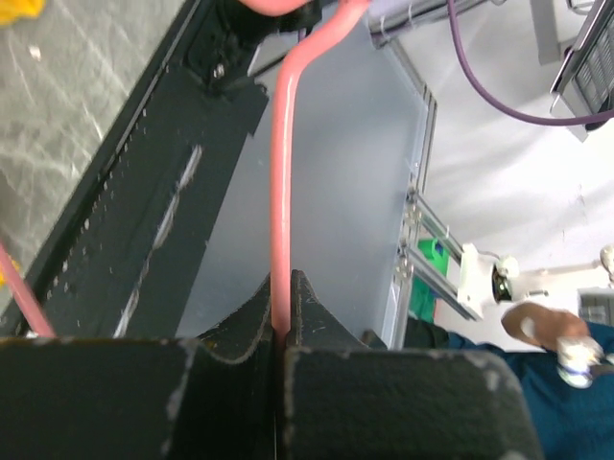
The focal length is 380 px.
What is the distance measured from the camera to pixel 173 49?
38.8 cm

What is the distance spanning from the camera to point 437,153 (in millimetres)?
1176

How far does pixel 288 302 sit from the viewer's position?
0.330 ft

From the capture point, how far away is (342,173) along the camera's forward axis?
0.608 metres

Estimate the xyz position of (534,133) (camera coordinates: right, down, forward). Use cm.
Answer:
(61.8, -26.7, 100.3)

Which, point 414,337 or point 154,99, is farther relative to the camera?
point 414,337

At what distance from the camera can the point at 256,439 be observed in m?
0.070

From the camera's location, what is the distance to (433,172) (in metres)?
1.276

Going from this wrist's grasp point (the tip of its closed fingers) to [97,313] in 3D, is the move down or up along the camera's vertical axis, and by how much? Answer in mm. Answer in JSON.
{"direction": "down", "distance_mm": 52}

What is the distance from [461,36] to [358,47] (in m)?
0.277

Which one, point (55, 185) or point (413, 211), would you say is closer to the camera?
point (55, 185)

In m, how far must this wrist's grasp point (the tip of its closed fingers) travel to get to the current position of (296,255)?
0.364

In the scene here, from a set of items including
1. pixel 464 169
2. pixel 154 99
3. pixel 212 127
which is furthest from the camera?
pixel 464 169

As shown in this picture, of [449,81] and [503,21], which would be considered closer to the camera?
[503,21]

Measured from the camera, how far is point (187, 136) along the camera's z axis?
394mm

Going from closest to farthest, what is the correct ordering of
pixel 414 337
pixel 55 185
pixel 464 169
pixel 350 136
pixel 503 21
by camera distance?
pixel 55 185 < pixel 350 136 < pixel 503 21 < pixel 414 337 < pixel 464 169

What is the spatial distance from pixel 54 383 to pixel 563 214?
62.34 inches

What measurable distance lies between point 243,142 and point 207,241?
0.130 metres

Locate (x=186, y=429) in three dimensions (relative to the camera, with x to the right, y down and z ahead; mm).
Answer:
(-12, 19, 36)

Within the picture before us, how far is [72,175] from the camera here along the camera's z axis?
1.027ft

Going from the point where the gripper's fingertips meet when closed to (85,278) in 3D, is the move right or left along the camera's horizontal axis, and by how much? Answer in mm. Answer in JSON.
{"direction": "left", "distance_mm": 179}

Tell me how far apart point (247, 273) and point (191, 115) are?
188 millimetres

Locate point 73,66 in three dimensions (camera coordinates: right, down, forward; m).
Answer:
(-0.199, -0.142, 0.319)

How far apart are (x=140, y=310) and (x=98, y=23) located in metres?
0.265

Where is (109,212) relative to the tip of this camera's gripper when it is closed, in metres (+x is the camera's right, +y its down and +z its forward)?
(-0.168, -0.036, 0.182)

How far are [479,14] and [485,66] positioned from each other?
0.431ft

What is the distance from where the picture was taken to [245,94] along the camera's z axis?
1.501ft
